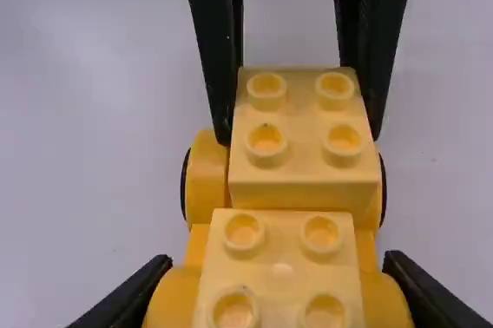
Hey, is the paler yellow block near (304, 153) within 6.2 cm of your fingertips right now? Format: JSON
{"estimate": true}

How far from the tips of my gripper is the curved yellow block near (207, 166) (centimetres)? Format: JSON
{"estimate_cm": 3.6}

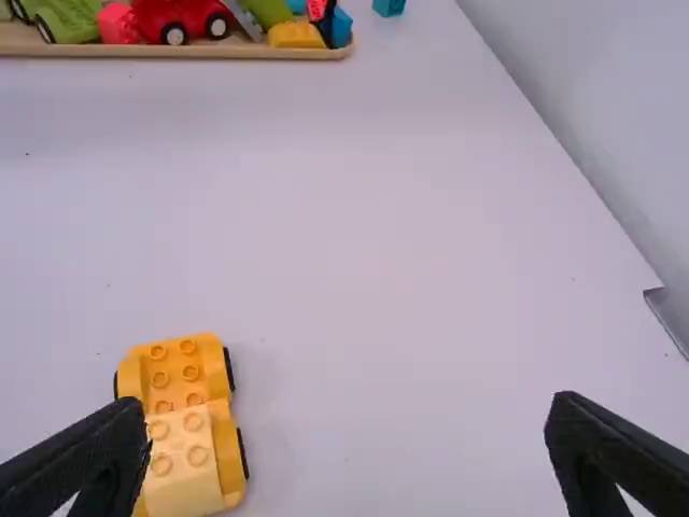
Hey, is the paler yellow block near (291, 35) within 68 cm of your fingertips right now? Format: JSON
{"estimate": true}

